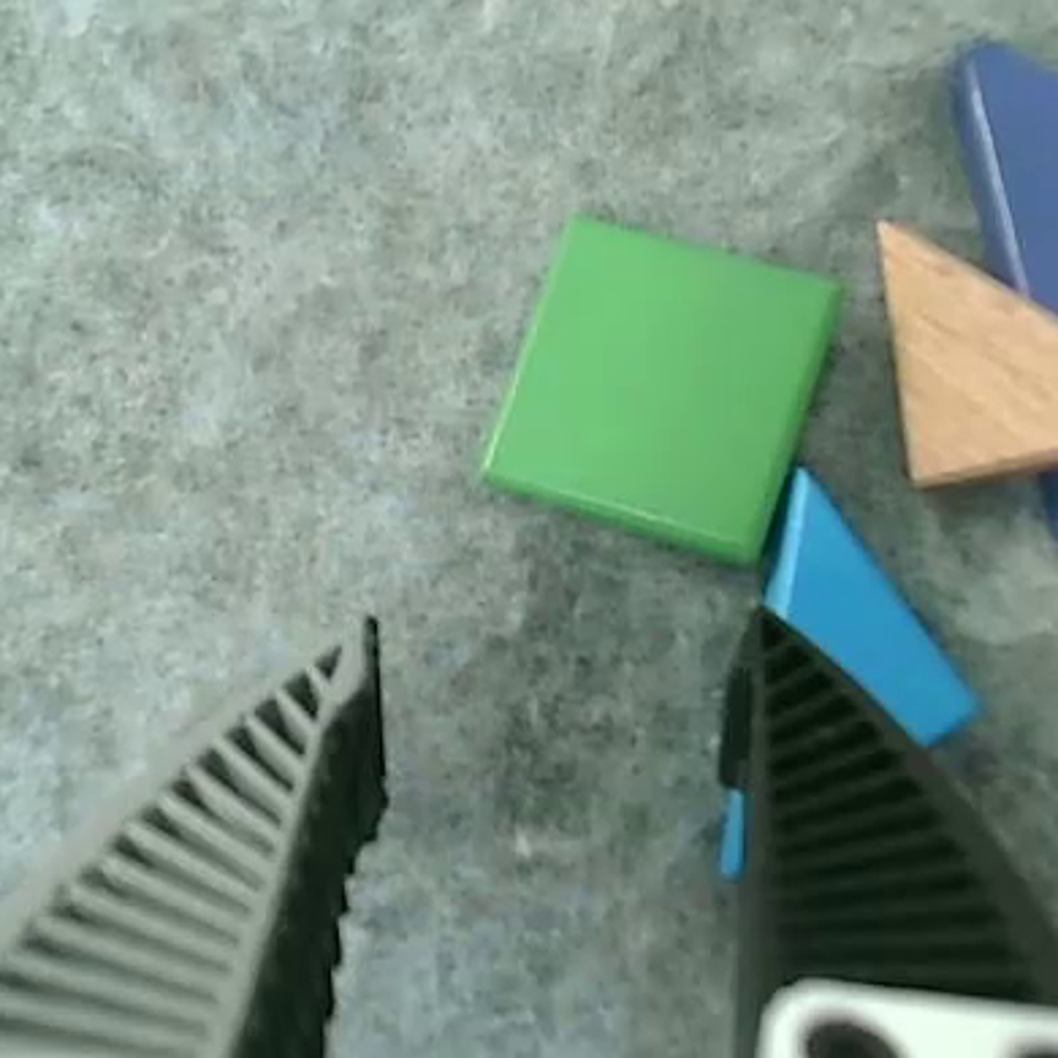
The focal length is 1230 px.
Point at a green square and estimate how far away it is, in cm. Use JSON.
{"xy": [674, 354], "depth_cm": 13.6}
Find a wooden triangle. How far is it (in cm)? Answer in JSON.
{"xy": [1013, 392], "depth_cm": 12.6}
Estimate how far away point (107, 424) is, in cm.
14.9
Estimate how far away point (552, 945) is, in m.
0.134
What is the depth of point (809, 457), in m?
0.141
